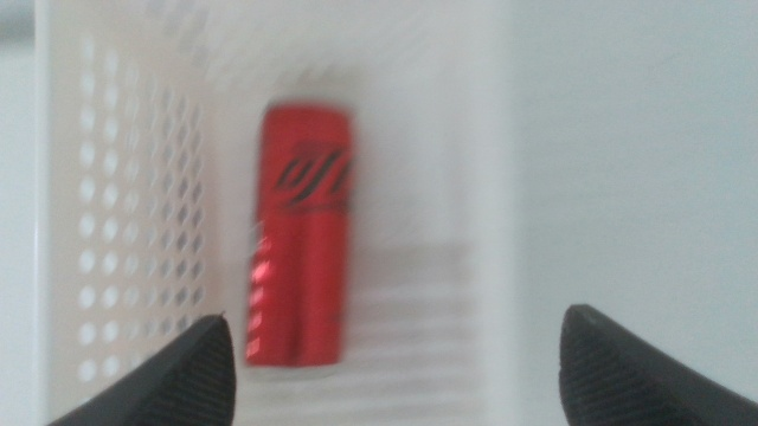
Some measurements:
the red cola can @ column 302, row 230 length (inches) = 5.4
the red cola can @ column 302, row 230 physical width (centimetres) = 4.8
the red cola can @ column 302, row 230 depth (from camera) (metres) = 0.276
